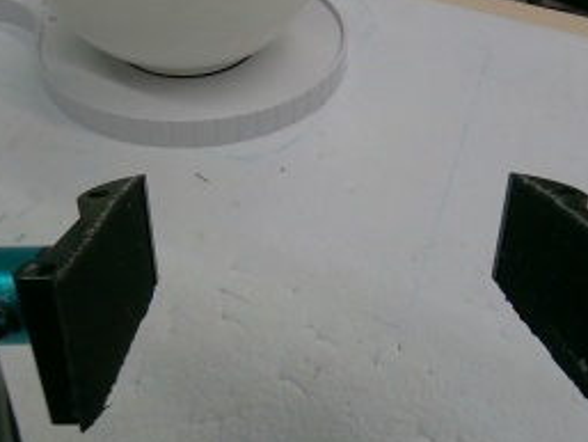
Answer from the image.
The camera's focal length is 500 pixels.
- Need to know how much deeper pixel (x=353, y=46) is than pixel (x=104, y=358). In m, please. No need to be exact. Answer in JSON.
- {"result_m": 0.21}
- Give me the depth of the white eggshell-shaped bowl seen at (x=175, y=3). In m, please. No need to be exact. Answer in JSON.
- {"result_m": 0.19}
- Is pixel (x=456, y=296) less than 0.1 meters out from the lens? Answer in JSON.
- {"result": false}
- Now find how far the white eggshell-shaped bowl seen at (x=175, y=3) is from pixel (x=353, y=46). In m, please. No need to be exact. Answer in JSON.
- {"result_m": 0.13}
- Where along the depth axis is pixel (x=380, y=406), counting from the camera in m? No need to be exact. Answer in JSON.
- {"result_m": 0.15}
